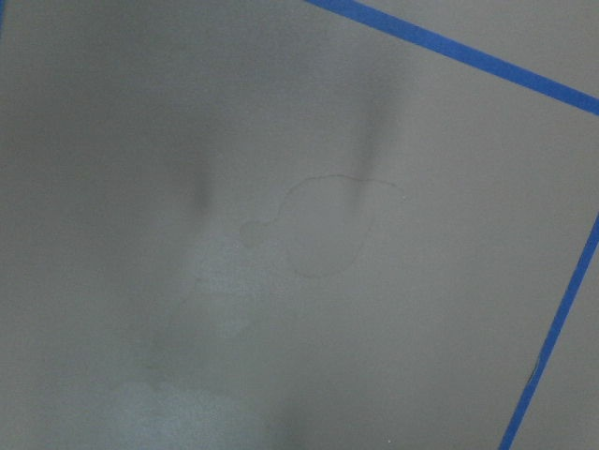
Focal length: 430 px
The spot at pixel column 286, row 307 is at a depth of 28 centimetres.
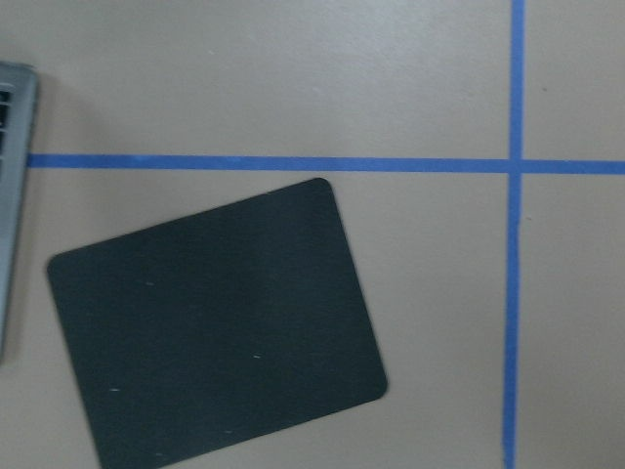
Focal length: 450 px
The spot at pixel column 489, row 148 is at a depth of 32 centimetres.
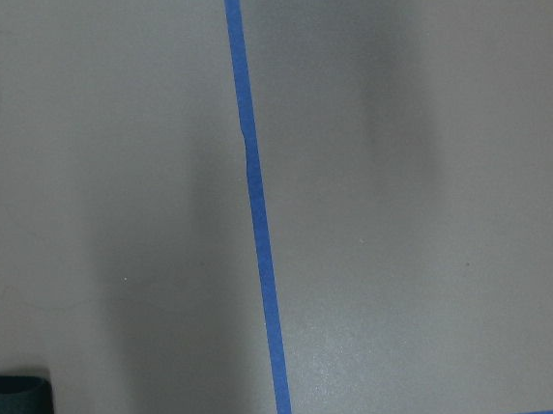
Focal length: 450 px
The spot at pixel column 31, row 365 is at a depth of 32 centimetres.
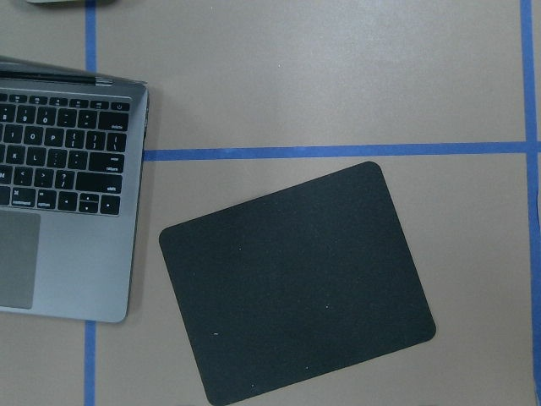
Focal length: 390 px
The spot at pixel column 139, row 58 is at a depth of 36 centimetres.
